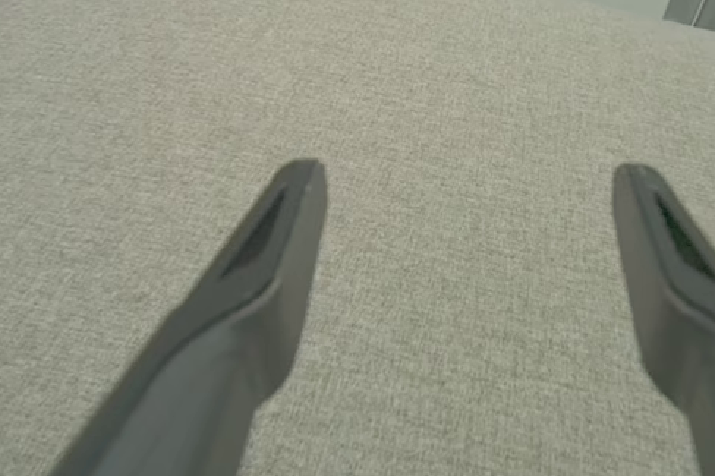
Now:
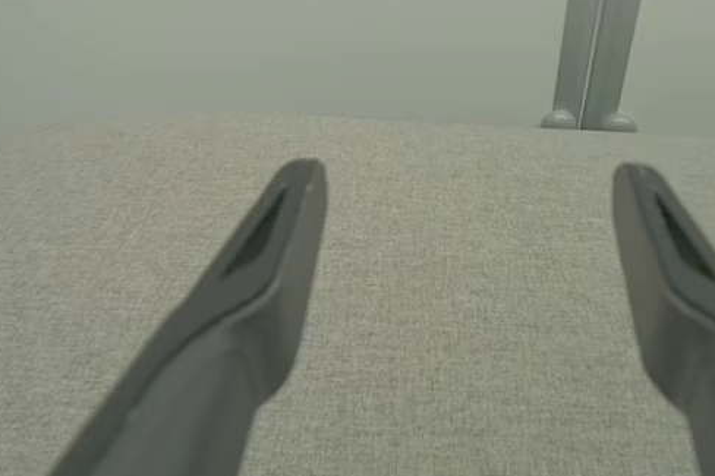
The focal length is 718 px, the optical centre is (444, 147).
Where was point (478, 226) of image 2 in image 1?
[608, 90]
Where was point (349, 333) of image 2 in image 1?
[476, 158]
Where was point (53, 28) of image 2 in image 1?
out of view
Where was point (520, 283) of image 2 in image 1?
[649, 149]
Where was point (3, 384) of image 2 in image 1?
[139, 138]
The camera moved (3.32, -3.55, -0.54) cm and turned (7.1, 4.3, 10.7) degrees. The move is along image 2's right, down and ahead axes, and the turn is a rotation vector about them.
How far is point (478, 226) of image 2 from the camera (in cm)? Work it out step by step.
In image 1: (608, 90)
Lens distortion: small
Without the rotation = (608, 90) rotated by (-7.1, -4.3, -10.7) degrees = (547, 155)
Shift in y = 155 − 226 = -71 px
Pixels from centre = 155 − 147 = 8 px
Depth = (focal length × move down − pixels from centre × move ahead) / shift = (718 × (-3.55) − 8 × (-0.54)) / (-71) = (-2548.9 − (-4.32)) / (-71) = -2544.58 / (-71) = 35.8 cm
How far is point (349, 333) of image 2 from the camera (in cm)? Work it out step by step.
In image 1: (476, 158)
Lens distortion: small
Without the rotation = (476, 158) rotated by (-7.1, -4.3, -10.7) degrees = (432, 246)
Shift in y = 246 − 333 = -87 px
Pixels from centre = 246 − 147 = 99 px
Depth = (focal length × move down − pixels from centre × move ahead) / shift = (718 × (-3.55) − 99 × (-0.54)) / (-87) = (-2548.9 − (-53.46)) / (-87) = -2495.44 / (-87) = 28.7 cm
